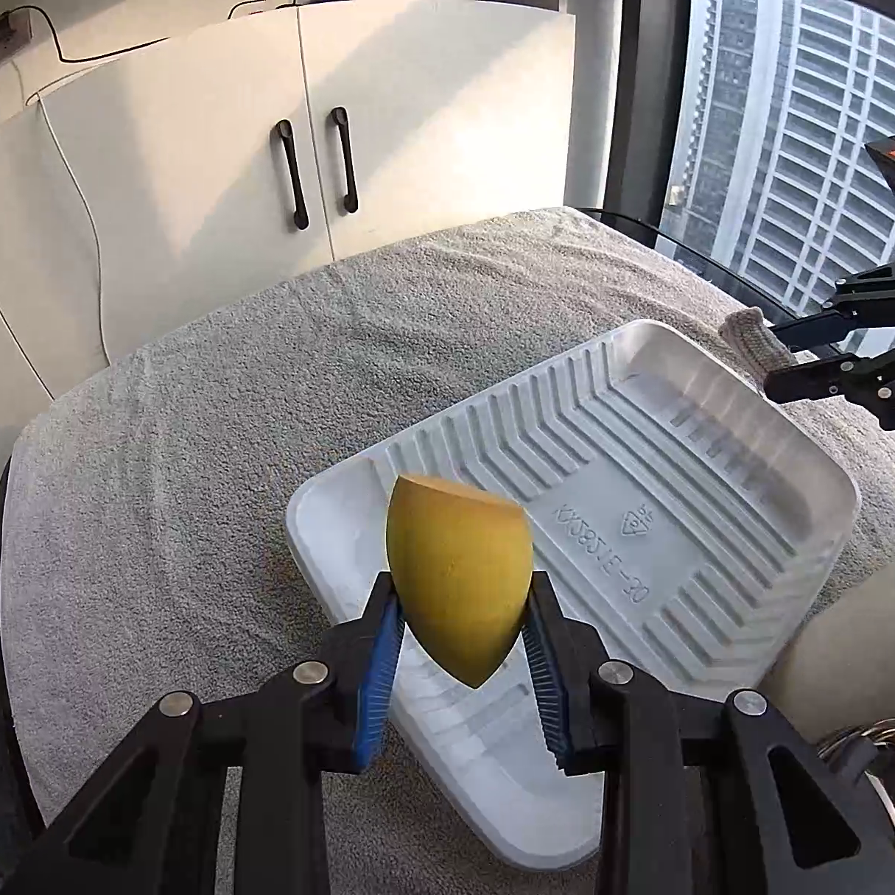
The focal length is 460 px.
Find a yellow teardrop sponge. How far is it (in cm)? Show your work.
Pixel: (457, 583)
Opposite edges: (392, 576), (528, 589)
Size in pixels = sqrt((528 - 392)**2 + (589 - 576)**2) = 137 px
Real size ~ 3.3 cm
Depth = focal length * real size / size in pixels = 460 * 3.3 / 137 = 11.1 cm
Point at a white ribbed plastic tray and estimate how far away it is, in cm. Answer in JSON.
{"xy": [700, 472], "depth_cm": 24.2}
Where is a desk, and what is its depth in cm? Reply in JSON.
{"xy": [184, 413], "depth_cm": 28.4}
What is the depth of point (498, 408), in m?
0.24
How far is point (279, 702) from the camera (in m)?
0.07
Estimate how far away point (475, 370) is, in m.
0.30
